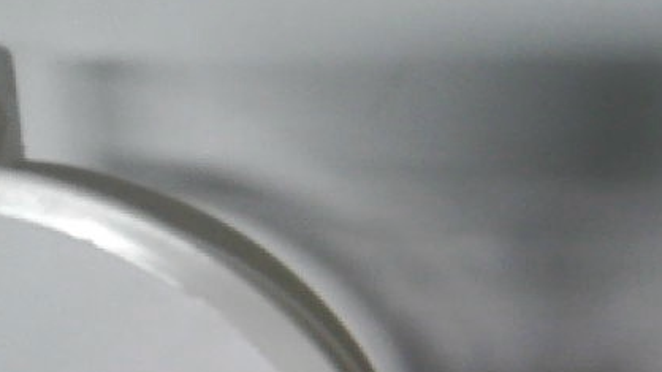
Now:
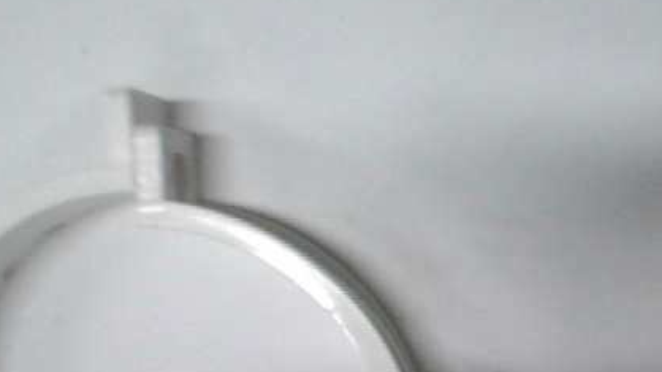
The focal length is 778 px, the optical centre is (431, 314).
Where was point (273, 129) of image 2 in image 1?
[44, 70]
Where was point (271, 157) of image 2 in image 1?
[46, 111]
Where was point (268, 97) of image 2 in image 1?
[32, 23]
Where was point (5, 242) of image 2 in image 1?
out of view
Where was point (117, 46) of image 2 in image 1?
out of view
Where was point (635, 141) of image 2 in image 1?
[557, 74]
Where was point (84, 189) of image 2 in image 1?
out of view
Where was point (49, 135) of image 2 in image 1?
out of view
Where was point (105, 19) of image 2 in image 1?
out of view
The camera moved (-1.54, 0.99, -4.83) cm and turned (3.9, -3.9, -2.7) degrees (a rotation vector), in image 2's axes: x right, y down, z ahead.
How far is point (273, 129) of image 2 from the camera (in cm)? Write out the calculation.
In image 1: (44, 70)
Lens distortion: small
With the camera's turn undone = (44, 70) rotated by (-3.9, 3.9, 2.7) degrees = (125, 118)
Shift in x = 125 - 273 = -148 px
Pixels from centre = 125 - 431 = -306 px
Depth = (focal length · move right - pixels from centre · move ahead) / shift = (778 · (-1.54) - (-306) · (-4.83)) / (-148) = (-1198.12 - 1477.98) / (-148) = -2676.1 / (-148) = 18.1 cm
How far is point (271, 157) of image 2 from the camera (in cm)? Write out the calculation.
In image 1: (46, 111)
Lens distortion: small
With the camera's turn undone = (46, 111) rotated by (-3.9, 3.9, 2.7) degrees = (123, 156)
Shift in x = 123 - 271 = -148 px
Pixels from centre = 123 - 431 = -308 px
Depth = (focal length · move right - pixels from centre · move ahead) / shift = (778 · (-1.54) - (-308) · (-4.83)) / (-148) = (-1198.12 - 1487.64) / (-148) = -2685.76 / (-148) = 18.1 cm
